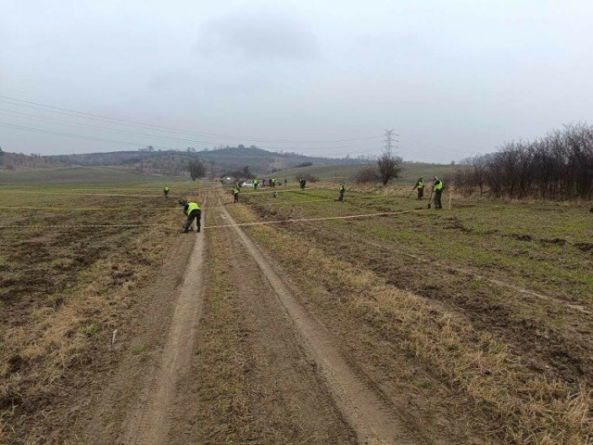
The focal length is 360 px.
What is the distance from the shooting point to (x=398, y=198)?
97.2 feet

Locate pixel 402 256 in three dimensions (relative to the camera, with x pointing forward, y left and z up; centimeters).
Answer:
(1048, -311, -99)

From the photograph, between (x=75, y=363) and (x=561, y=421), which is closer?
(x=561, y=421)

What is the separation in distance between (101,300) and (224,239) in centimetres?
711

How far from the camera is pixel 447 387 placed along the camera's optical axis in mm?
4109

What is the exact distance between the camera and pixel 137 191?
59.7 meters

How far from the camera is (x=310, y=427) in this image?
3492 millimetres

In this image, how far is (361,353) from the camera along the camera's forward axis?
195 inches

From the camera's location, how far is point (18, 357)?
4.92 metres

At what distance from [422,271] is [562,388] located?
491cm

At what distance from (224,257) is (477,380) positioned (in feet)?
26.4

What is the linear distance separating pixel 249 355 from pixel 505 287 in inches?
214

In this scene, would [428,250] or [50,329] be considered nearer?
[50,329]

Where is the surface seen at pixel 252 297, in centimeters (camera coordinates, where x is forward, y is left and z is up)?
(732, 90, -153)

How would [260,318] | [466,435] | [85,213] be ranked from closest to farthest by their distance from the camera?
1. [466,435]
2. [260,318]
3. [85,213]

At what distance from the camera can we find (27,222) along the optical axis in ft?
63.6

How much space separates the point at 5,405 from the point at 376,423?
13.3 ft

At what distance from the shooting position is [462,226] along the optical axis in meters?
14.7

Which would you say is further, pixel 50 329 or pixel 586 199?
pixel 586 199

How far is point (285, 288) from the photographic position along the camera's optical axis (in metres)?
7.88

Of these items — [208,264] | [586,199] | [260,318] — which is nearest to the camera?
[260,318]

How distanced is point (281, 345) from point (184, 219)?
57.7ft

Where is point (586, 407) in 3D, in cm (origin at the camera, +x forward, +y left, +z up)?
(359, -290, -185)
